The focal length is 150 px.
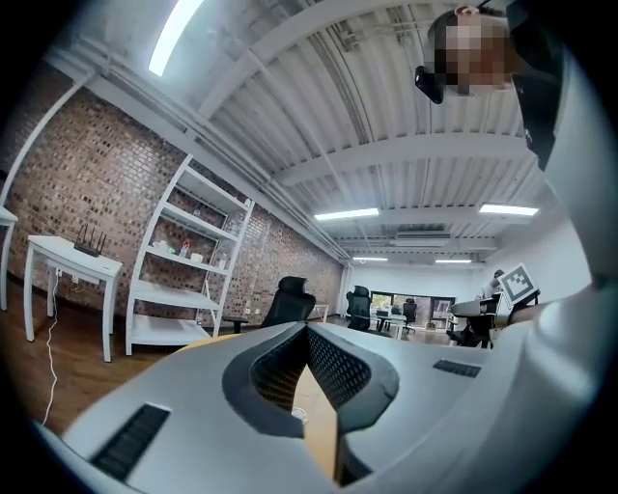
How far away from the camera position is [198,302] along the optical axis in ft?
4.22

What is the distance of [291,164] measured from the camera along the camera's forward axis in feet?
7.49

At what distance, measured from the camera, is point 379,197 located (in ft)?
8.48

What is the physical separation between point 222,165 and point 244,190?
1.828 feet

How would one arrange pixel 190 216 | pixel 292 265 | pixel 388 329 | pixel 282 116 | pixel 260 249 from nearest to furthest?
pixel 190 216 → pixel 282 116 → pixel 260 249 → pixel 292 265 → pixel 388 329

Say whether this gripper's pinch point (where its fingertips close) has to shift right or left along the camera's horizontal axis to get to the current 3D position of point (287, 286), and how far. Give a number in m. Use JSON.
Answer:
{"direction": "left", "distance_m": 0.188}

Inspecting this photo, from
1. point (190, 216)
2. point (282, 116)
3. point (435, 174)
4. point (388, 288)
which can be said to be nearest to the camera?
point (190, 216)

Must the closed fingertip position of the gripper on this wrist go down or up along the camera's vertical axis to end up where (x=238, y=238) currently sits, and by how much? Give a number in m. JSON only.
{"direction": "up", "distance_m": 0.115}

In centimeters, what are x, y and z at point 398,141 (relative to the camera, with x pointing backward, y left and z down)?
(-139.5, -111.6, -126.1)

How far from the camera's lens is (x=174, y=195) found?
4.648 feet

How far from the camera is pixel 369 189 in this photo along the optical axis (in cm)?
246.8

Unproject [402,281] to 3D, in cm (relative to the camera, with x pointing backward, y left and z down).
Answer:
(-467.1, -345.0, 136.1)

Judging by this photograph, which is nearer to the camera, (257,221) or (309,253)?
(257,221)

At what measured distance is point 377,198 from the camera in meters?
2.63

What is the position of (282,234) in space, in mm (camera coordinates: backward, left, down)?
(-3158, 543, -198)

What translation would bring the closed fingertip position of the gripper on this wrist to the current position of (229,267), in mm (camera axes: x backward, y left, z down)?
(-1459, 913, 225)

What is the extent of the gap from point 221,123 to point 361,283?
19.837 ft

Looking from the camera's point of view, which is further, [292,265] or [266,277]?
[292,265]

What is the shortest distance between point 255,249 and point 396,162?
2.70 metres

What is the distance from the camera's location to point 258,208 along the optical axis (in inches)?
102.98

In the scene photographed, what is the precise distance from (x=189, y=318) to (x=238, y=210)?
1.65 metres

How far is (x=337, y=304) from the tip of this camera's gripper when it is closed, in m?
6.19

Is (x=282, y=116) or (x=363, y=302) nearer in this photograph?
(x=282, y=116)

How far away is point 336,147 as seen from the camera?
179.5 centimetres

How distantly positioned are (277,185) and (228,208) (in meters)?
0.89

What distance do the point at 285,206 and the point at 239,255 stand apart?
4.213ft

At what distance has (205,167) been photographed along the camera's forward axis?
1735 millimetres
